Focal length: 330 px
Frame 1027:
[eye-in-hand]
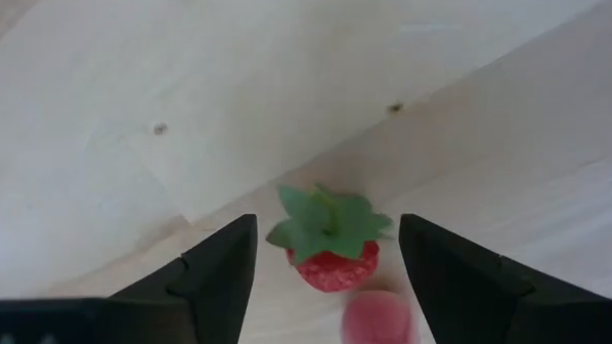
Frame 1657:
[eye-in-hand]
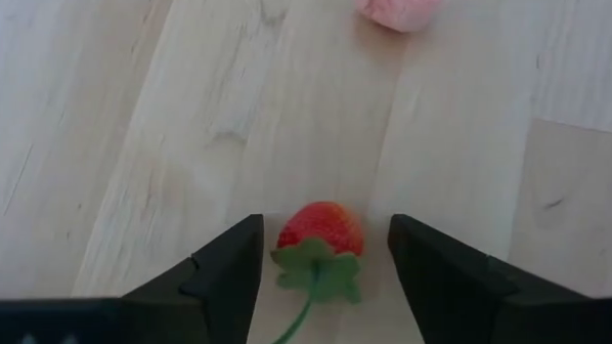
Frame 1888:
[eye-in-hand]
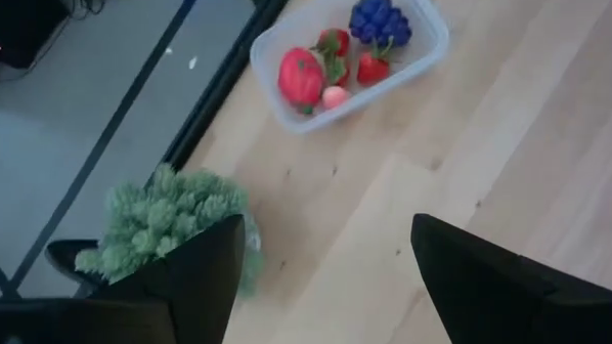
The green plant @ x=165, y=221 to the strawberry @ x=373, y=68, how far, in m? 0.235 meters
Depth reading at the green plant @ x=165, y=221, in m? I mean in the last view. 0.247 meters
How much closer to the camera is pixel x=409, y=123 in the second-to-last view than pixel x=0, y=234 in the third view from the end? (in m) 0.035 meters
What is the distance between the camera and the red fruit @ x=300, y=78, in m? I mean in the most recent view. 0.329 meters
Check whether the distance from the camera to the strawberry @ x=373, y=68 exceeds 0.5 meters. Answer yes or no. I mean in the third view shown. no
